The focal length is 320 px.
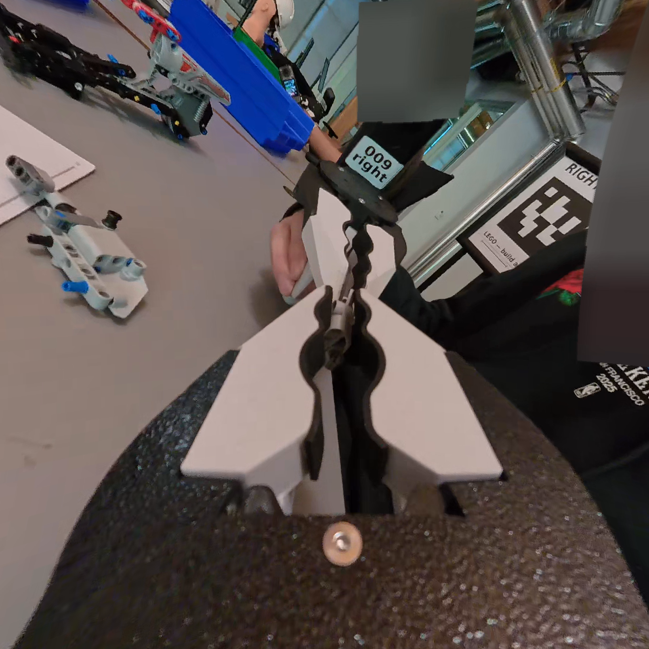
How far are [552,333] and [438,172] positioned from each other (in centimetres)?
114.4

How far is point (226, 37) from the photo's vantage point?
2.000ft

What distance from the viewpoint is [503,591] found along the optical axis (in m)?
0.043

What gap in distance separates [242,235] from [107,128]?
0.460 feet

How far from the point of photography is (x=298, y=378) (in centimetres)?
8.8

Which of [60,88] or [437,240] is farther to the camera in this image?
[437,240]

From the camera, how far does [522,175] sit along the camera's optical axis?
3.481m

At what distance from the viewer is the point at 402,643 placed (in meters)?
0.040

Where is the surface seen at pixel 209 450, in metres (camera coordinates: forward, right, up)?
(0.070, -0.024, -0.027)

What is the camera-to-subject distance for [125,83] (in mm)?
320

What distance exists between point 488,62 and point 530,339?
543.7 cm

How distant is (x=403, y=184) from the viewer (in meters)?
1.227

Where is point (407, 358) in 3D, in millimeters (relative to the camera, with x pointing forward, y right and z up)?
(93, 25, -10)

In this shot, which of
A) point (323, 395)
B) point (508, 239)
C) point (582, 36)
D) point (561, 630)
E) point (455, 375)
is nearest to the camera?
point (561, 630)

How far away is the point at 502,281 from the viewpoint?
347 mm

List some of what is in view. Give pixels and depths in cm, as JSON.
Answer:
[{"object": "desk", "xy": [195, 273], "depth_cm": 24.9}]

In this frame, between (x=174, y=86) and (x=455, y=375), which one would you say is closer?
(x=455, y=375)

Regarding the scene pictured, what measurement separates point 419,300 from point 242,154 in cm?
39.3
